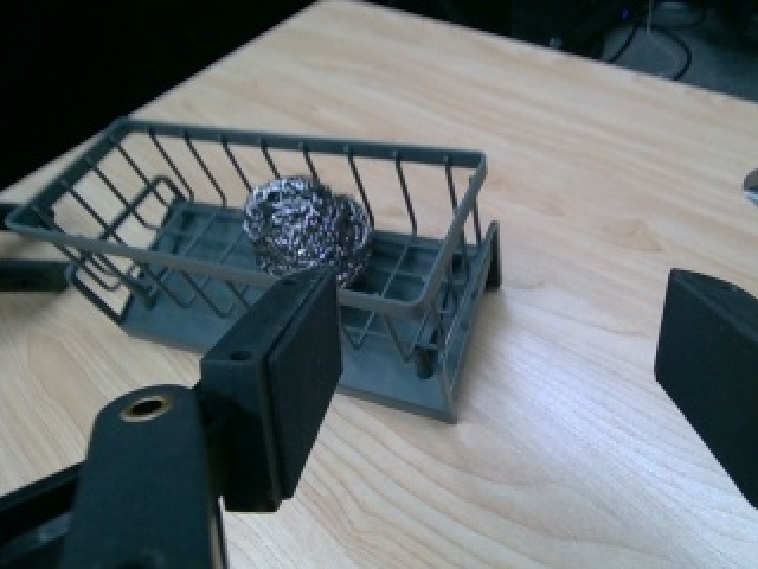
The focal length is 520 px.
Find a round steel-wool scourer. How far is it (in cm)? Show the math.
Pixel: (306, 226)
Opposite edges: (245, 218), (369, 238)
Apparent size = sqrt((369 - 245)^2 + (238 - 218)^2) = 126 px
Physical size ≈ 5.9 cm
Depth = focal length * physical size / apparent size = 520 * 5.9 / 126 = 24.3 cm
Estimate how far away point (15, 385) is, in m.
0.324
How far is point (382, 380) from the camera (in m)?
0.274
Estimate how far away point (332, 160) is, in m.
0.423
